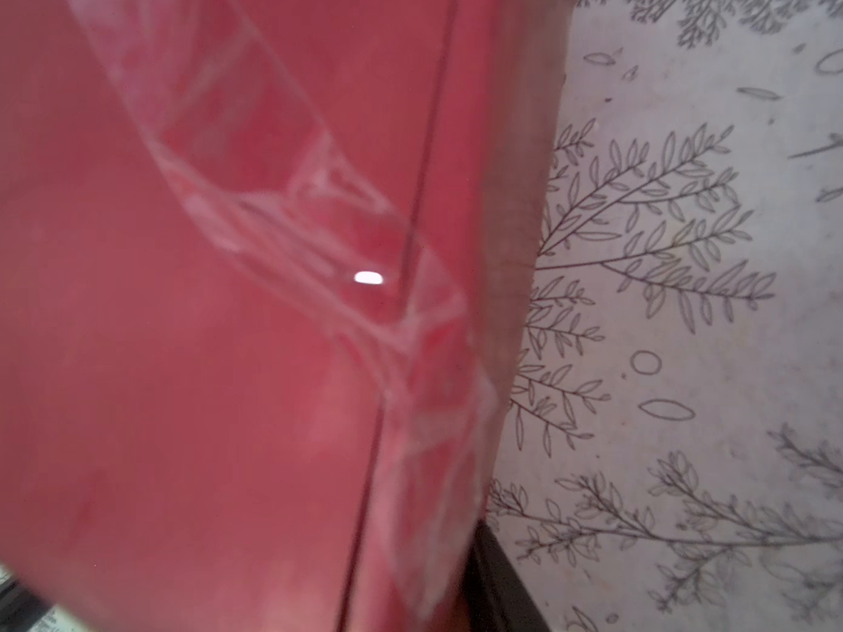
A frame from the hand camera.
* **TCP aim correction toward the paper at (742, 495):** 0.08 metres to the right, 0.01 metres up
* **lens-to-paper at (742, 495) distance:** 0.09 metres
